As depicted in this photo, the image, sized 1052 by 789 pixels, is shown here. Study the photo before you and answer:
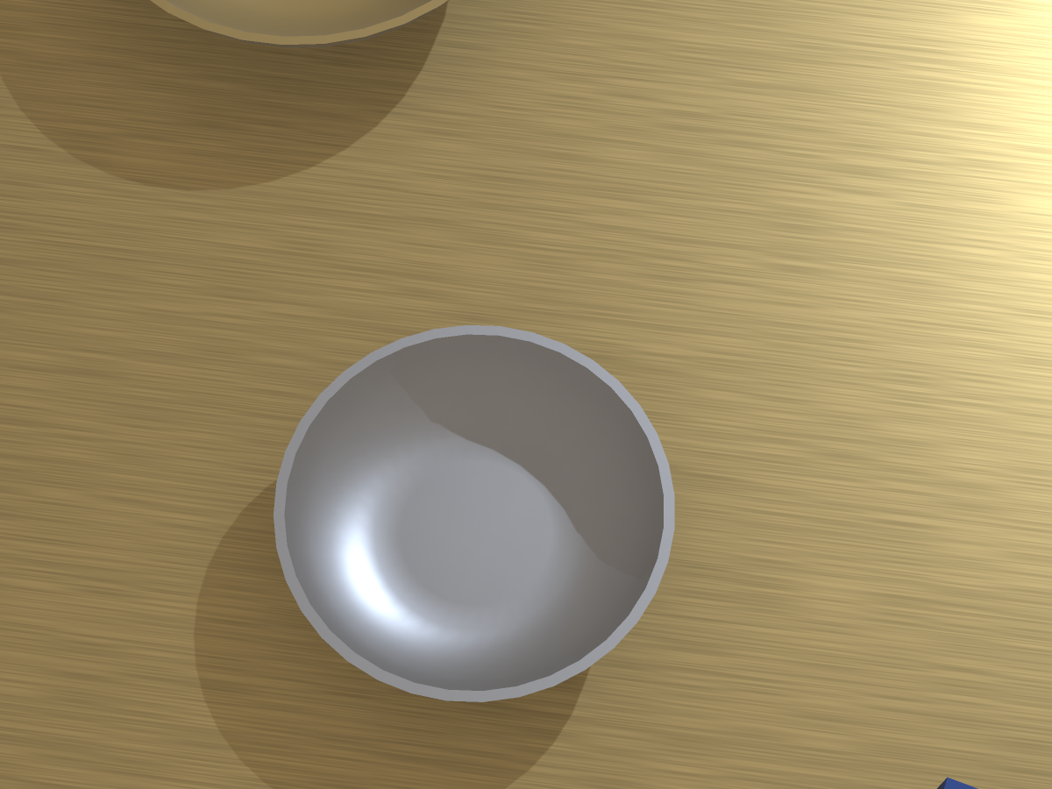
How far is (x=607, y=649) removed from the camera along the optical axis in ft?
1.66

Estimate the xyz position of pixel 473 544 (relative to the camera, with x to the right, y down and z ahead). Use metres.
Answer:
(-0.015, 0.043, 0.539)

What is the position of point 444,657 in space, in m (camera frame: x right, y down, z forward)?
(-0.022, 0.072, 0.521)

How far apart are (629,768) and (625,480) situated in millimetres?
80

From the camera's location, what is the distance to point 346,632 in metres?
0.51

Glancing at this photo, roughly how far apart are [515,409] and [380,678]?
9.4 cm

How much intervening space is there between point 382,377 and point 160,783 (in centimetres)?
12.8

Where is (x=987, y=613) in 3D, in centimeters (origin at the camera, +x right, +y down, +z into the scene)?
(13.0, 6.2, 53.6)

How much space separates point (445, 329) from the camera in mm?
543

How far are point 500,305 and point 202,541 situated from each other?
113 mm

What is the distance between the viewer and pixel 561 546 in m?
0.54

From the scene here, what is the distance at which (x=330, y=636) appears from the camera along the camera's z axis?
506 mm

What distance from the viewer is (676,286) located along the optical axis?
0.58 metres

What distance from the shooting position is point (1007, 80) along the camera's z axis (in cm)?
60.7

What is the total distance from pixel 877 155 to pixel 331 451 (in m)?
0.20

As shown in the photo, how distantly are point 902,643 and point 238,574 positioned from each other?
18.8 cm

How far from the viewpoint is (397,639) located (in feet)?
1.72

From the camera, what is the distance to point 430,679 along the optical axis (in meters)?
0.51
